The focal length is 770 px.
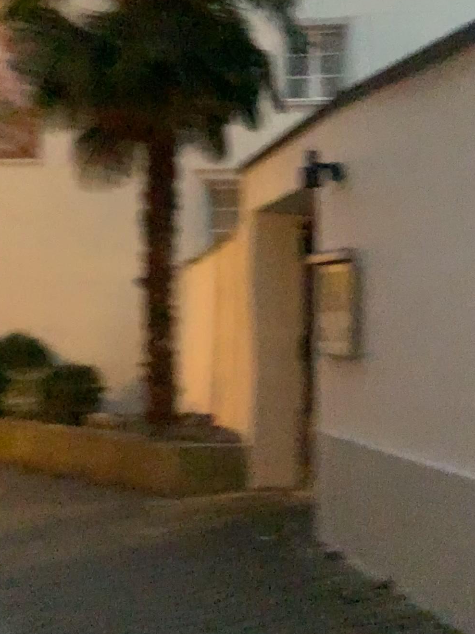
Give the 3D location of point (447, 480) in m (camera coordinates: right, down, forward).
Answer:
(0.86, 0.67, 3.29)

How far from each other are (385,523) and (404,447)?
37 centimetres

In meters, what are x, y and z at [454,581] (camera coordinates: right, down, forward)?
(0.86, 1.04, 3.20)

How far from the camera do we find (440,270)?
342cm

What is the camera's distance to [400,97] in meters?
3.77

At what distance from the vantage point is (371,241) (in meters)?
3.97

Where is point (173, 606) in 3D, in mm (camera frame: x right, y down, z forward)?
(-292, 1297, 3586)

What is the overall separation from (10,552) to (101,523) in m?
0.76

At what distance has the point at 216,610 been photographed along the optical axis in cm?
353

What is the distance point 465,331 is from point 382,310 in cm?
66

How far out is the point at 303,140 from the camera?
474 centimetres

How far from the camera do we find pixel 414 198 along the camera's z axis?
363 centimetres

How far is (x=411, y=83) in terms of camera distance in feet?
12.1

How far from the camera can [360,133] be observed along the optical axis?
13.5ft

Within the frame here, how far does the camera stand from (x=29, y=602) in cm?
361
